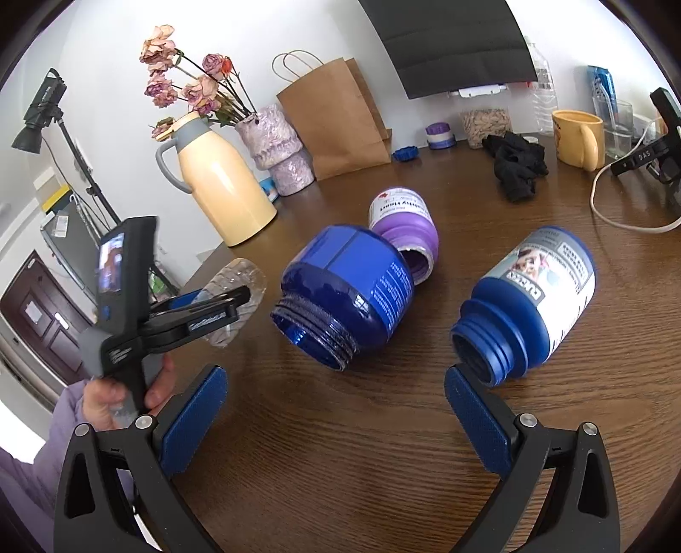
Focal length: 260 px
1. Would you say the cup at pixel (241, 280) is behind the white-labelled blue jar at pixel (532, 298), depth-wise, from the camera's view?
yes
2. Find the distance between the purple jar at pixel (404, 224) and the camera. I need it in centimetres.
19.8 centimetres
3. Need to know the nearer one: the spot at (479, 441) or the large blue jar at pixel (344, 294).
the spot at (479, 441)
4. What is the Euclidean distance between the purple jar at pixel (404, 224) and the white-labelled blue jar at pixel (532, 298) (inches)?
4.7 inches
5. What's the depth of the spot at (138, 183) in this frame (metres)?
1.008 metres
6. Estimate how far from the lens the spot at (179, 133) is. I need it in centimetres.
38.6 centimetres
